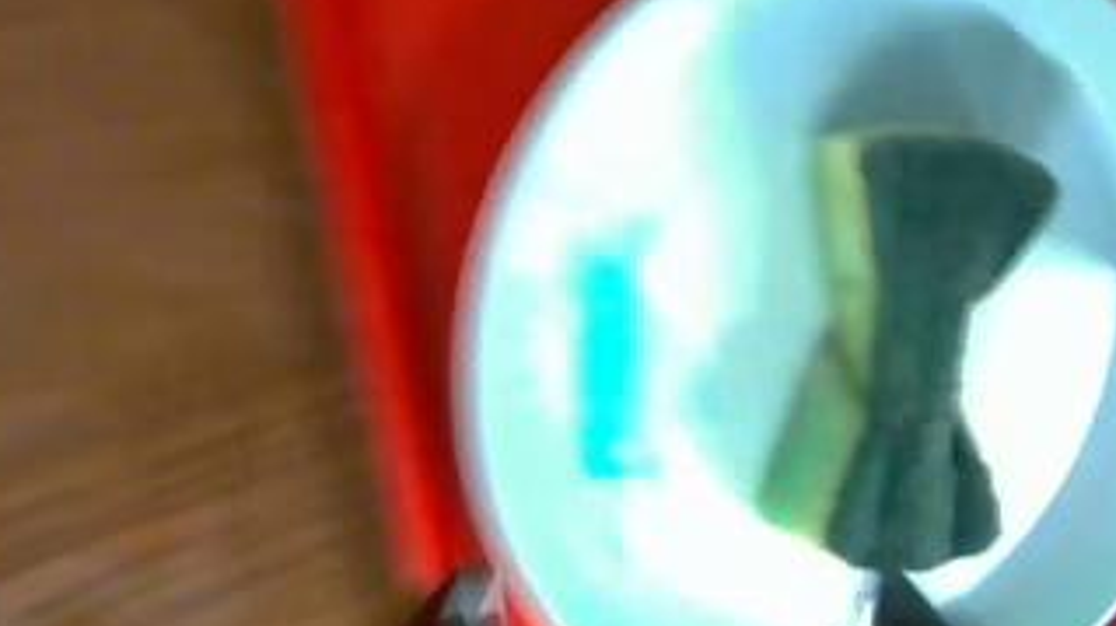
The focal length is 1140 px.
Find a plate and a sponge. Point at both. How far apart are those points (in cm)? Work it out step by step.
Plate: pixel (869, 8), depth ~ 26.1 cm
Sponge: pixel (932, 197), depth ~ 27.0 cm
Difference in the image plane ~ 4.6 cm
Depth difference = 27.0 - 26.1 = 0.9 cm
Straight-line distance = sqrt(difference in the image plane**2 + depth difference**2) = sqrt(4.6**2 + 0.9**2) = 4.7 cm
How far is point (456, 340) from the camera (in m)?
0.239
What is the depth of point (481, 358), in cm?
23.1
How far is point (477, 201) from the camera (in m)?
0.238
